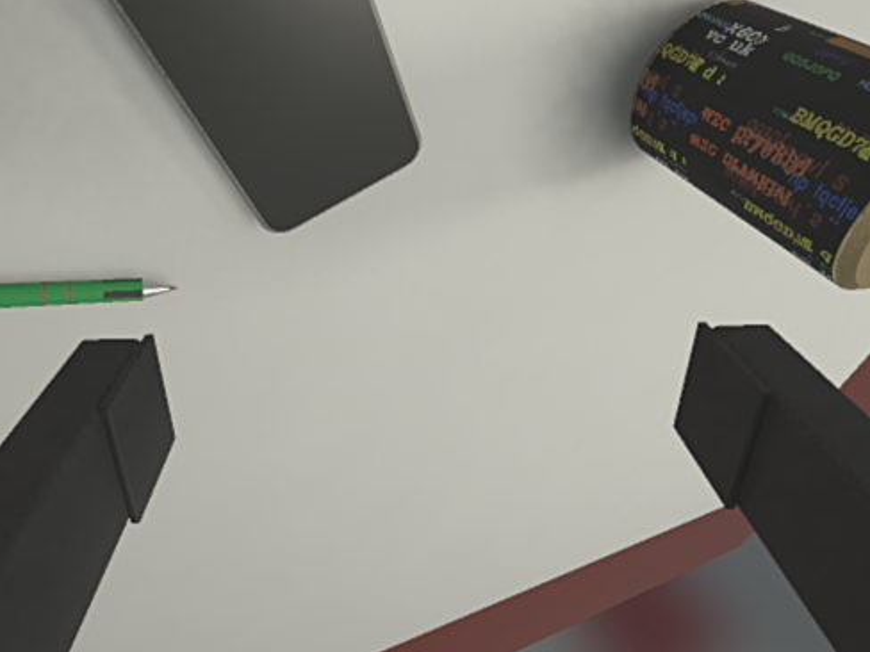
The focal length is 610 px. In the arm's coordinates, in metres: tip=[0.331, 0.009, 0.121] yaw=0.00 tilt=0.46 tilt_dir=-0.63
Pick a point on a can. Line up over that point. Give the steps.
Can: at (826, 139)
Spot straight below the gripper: (251, 86)
Gap right in the picture ≈ 0.169 m
Gap up in the picture ≈ -0.020 m
Picture right, in the arm's axes = (cos(yaw), sin(yaw)) = (cos(0.00), sin(0.00)) = (1.000, 0.000)
Picture up, in the arm's axes = (-sin(yaw), cos(yaw)) = (0.000, 1.000)
Move = gap right × picture right + gap up × picture up = 0.169 × (1.000, 0.000) + (-0.020) × (0.000, 1.000) = (0.169, -0.020) m
Goal = tip + move = (0.331, 0.009) + (0.169, -0.020) = (0.500, -0.011) m
Distance to move = √(0.169² + (-0.020)²) = 0.170 m
Lined up before moving (within 0.02 m)? 0.170 ≥ 0.02, so no
